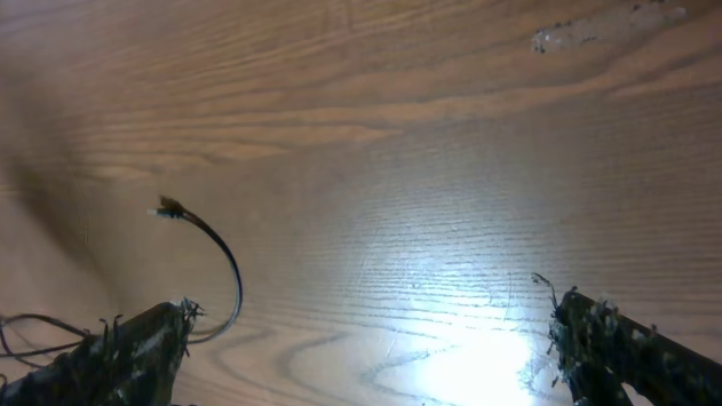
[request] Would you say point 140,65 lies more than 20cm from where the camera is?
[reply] yes
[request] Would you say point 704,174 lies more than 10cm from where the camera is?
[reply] yes
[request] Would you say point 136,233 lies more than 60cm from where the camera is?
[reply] no
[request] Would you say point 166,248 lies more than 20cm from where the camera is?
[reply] yes
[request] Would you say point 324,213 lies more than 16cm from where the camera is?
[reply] yes
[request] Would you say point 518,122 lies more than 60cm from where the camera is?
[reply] no
